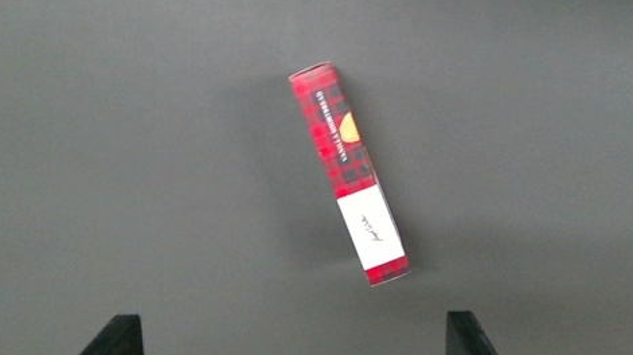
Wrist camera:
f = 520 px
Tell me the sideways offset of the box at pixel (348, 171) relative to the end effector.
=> right: 1.3 inches
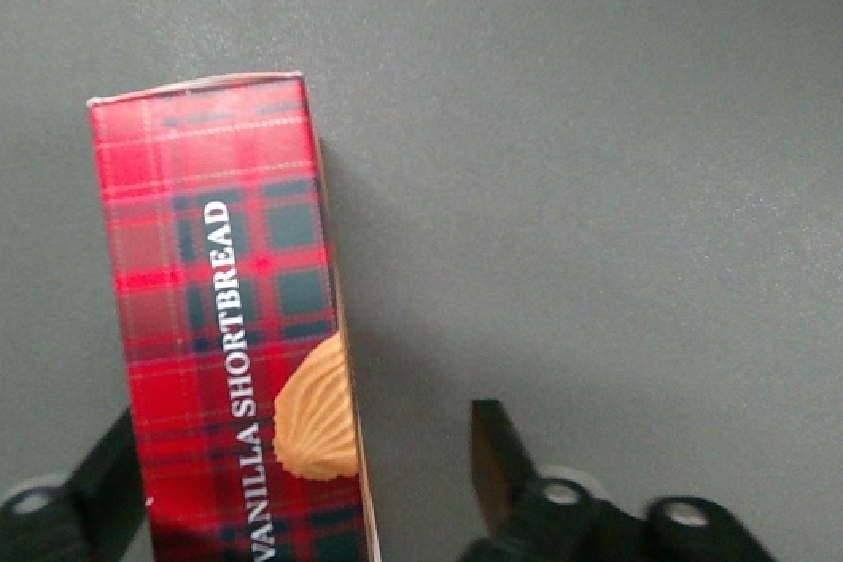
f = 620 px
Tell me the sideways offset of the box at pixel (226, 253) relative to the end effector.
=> left: 0.5 inches
